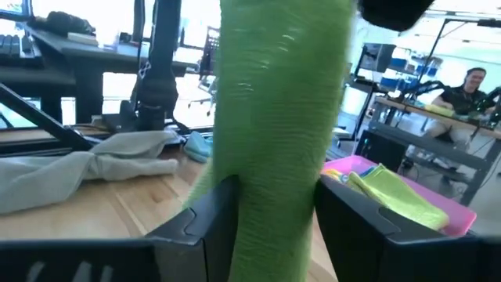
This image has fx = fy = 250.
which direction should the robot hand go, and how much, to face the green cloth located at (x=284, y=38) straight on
right by 0.1cm, up by 5.8cm
